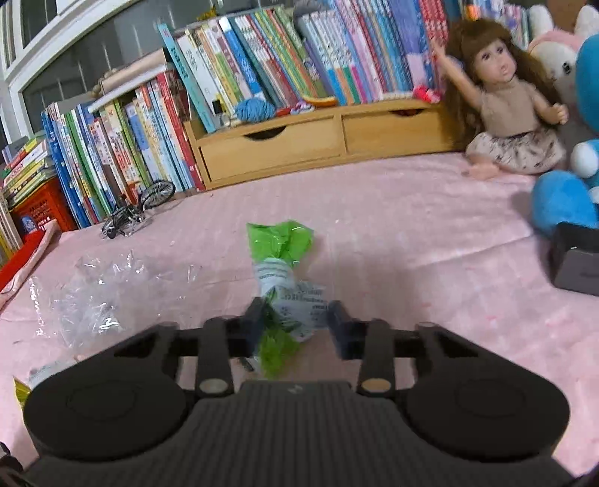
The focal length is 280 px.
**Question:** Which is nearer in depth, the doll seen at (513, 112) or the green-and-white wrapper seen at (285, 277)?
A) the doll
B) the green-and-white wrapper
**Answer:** B)

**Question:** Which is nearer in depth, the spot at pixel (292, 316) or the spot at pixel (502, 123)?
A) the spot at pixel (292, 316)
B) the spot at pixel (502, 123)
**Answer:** A)

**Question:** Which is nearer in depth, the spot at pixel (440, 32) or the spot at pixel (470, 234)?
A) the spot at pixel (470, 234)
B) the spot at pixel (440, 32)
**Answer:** A)

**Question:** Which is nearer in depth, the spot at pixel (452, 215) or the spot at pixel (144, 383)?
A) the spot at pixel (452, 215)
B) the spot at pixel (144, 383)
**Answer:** B)

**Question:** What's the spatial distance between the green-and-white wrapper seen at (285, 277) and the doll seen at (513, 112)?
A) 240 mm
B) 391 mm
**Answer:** B)

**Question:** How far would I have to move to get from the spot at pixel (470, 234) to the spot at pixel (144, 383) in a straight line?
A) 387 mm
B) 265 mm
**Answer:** B)

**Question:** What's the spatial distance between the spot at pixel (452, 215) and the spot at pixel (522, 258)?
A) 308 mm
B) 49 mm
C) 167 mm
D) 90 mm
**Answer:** D)

